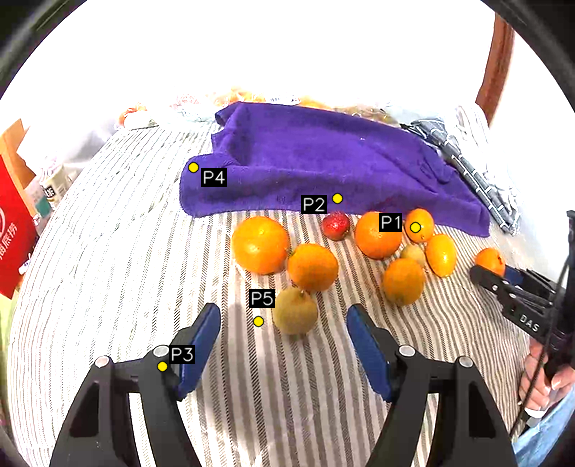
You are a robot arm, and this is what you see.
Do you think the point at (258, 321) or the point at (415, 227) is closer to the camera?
the point at (258, 321)

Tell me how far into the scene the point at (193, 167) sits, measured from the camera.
roughly 6 inches

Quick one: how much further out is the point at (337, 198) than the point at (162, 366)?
roughly 5 inches

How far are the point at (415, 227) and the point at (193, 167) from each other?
roughly 8 inches

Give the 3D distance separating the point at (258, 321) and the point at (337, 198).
roughly 5 inches

